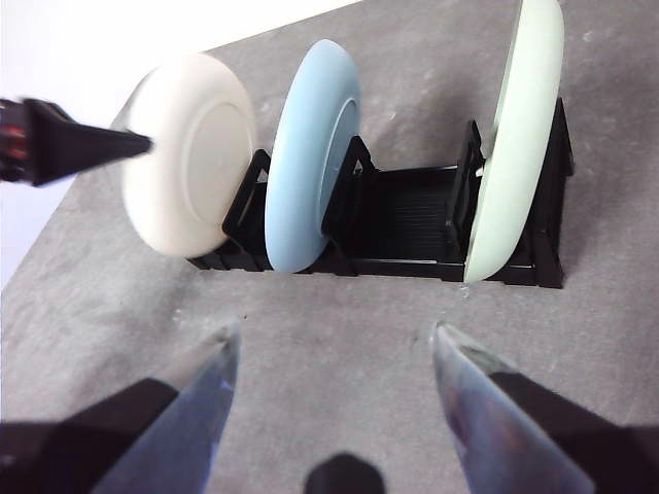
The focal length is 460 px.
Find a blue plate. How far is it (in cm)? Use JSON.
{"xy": [319, 124], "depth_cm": 32.0}
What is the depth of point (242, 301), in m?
0.498
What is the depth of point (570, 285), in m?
0.343
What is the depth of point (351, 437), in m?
0.362
